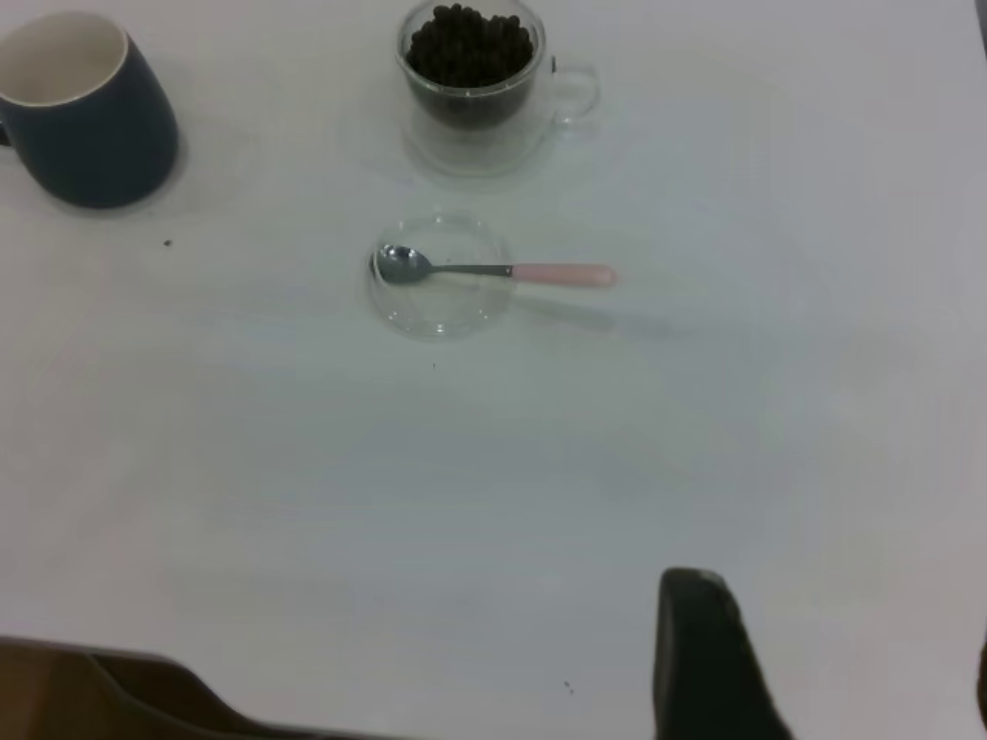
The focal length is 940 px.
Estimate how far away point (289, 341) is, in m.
0.536
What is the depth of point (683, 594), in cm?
11.5
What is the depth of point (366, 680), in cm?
44.9
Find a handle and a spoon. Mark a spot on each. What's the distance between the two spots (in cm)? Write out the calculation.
Handle: at (577, 276), depth ~ 55.2 cm
Spoon: at (403, 265), depth ~ 55.5 cm
Gap in the image plane ~ 10.3 cm
Depth gap = 55.5 - 55.2 = 0.3 cm
Total distance = sqrt(gap in the image plane**2 + depth gap**2) = sqrt(10.3**2 + 0.3**2) = 10.3 cm
